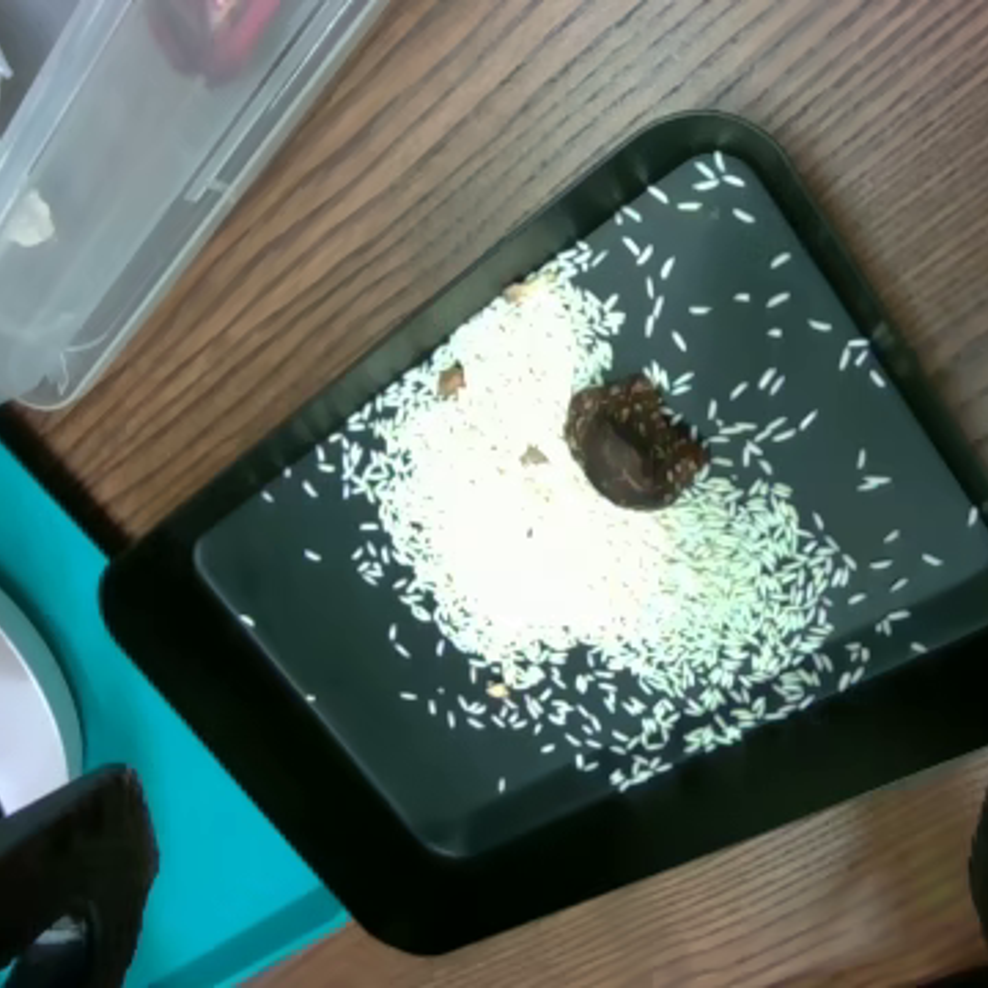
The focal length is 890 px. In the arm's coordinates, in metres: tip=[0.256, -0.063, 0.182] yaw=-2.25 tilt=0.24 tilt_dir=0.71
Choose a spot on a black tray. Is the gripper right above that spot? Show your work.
Black tray: pixel (445, 854)
Going straight down, the gripper lands at: (710, 377)
Offset right in the picture ≈ -0.092 m
Offset up in the picture ≈ -0.205 m
Picture right, in the arm's axes = (cos(yaw), sin(yaw)) = (cos(-2.25), sin(-2.25)) = (-0.628, -0.778)
Picture up, in the arm's axes = (-sin(yaw), cos(yaw)) = (0.778, -0.628)
Move = offset right * picture right + offset up * picture up = -0.092 * (-0.628, -0.778) + (-0.205) * (0.778, -0.628) = (-0.102, 0.200) m
New position = tip + move = (0.256, -0.063) + (-0.102, 0.200) = (0.154, 0.137) m
Distance to move = sqrt((-0.102)^2 + 0.200^2) = 0.225 m
Lined up (within 0.02 m)? 0.225 >= 0.02, so no
